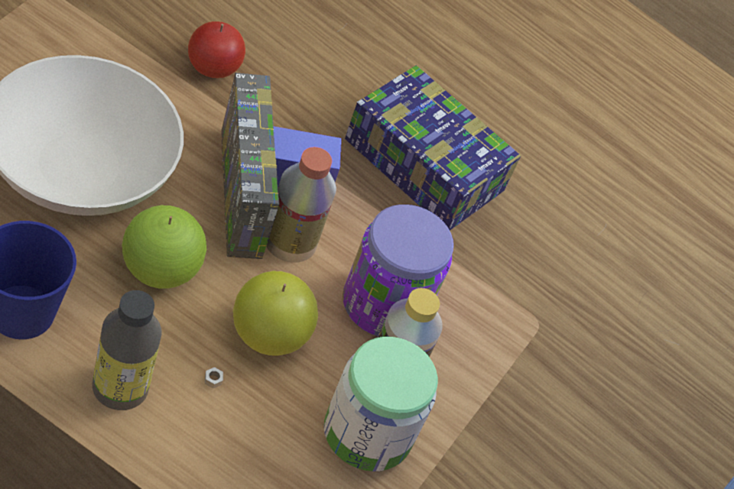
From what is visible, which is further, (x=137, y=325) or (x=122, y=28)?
(x=122, y=28)

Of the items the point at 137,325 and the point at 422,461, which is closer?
the point at 137,325

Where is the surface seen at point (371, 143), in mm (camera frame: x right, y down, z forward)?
(4, -108, 1677)

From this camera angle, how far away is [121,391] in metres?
1.413

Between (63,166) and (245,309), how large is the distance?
0.267 metres

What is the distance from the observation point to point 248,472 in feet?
4.694

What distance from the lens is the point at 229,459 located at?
1.434 meters

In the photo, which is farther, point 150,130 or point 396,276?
point 150,130

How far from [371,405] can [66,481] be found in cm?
96.5

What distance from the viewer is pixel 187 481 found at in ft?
4.629

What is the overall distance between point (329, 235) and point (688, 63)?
1.844 ft

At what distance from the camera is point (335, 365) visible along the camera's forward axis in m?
1.524

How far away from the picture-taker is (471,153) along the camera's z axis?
1.651 meters

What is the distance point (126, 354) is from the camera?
4.481 ft

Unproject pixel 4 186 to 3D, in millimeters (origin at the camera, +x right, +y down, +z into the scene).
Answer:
(-361, -58, 1562)

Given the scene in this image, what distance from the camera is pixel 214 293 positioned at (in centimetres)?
154.2

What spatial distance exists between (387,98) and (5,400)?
2.959 ft
